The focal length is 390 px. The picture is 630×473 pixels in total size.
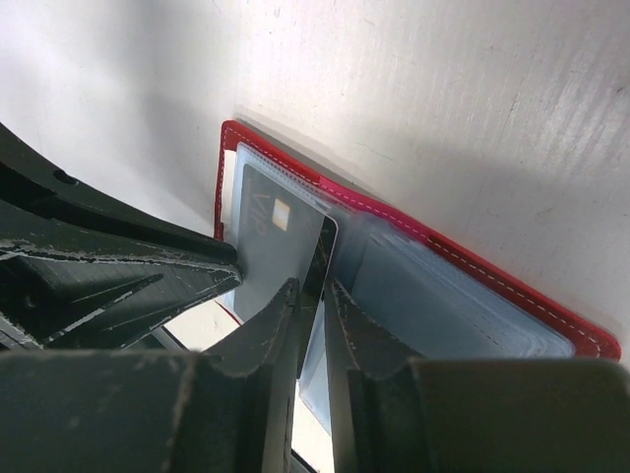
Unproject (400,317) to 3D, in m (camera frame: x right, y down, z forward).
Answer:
(0.029, 0.026, 0.133)

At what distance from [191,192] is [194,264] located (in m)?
0.06

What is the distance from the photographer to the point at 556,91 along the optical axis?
9.2 centimetres

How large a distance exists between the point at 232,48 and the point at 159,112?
0.230 feet

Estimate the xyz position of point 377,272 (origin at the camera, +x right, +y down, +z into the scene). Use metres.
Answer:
(0.022, 0.011, 0.136)

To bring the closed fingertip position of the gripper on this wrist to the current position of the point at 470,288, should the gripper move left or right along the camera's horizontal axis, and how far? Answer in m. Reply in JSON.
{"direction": "right", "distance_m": 0.048}

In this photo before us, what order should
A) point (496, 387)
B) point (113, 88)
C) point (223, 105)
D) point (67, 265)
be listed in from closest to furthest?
point (496, 387) < point (67, 265) < point (223, 105) < point (113, 88)

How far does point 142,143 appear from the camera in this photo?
0.747 ft

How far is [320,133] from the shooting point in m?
0.14

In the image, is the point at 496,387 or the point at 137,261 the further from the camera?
the point at 137,261

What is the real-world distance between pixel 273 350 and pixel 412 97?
84 mm

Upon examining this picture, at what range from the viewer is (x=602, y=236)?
0.09 meters

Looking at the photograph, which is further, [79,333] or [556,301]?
[79,333]

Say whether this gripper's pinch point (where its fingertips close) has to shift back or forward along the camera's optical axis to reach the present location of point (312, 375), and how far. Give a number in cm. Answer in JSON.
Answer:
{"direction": "forward", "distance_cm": 2.2}

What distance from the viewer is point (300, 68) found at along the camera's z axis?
13.9cm

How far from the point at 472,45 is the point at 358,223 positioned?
0.208ft

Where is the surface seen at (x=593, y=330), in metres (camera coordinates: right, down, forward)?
(0.074, 0.024, 0.101)

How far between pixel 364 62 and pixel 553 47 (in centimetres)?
5.3

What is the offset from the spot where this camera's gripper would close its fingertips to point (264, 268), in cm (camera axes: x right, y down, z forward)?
(-2.3, -0.5, 2.8)

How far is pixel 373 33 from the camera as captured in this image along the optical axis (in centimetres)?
11.7

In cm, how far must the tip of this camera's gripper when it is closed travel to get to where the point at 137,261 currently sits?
7.1

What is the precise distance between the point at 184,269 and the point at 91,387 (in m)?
0.14

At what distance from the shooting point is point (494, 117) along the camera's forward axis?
0.10 m

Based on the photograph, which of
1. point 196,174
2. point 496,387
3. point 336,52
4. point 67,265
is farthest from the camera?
point 196,174

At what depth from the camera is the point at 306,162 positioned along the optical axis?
15.0 centimetres

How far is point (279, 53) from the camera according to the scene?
143 millimetres

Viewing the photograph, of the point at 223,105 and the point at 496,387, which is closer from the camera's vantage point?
the point at 496,387
